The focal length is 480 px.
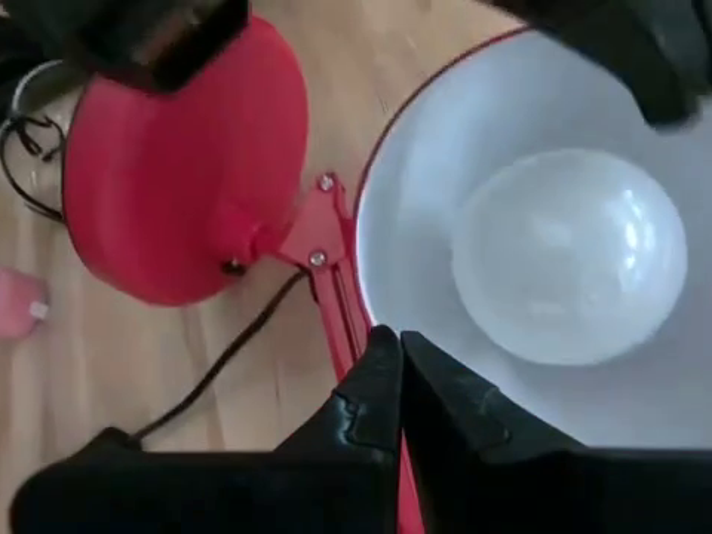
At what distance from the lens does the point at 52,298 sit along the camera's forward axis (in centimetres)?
34.0

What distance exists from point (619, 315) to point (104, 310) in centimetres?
31.1

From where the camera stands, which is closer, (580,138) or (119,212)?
(580,138)

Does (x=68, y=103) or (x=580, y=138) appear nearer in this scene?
(x=580, y=138)

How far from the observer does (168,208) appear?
0.665 ft

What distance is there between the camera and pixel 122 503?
3.5cm

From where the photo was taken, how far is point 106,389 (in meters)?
0.30

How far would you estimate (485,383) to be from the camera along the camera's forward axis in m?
0.08

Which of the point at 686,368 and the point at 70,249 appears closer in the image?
the point at 686,368

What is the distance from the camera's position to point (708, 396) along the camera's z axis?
11.6cm

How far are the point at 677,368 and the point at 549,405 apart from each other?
33 millimetres

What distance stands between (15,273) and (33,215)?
0.240 feet

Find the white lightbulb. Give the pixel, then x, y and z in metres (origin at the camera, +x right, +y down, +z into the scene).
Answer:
(570,254), at (0.057, -0.003, 0.127)

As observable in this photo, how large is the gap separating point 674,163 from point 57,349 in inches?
14.08

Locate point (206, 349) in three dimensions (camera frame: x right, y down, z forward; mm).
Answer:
(-91, 50, 291)

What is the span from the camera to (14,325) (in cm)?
32.2

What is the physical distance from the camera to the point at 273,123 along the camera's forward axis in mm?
243

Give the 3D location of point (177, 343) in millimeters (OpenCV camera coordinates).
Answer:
(-112, 48, 298)
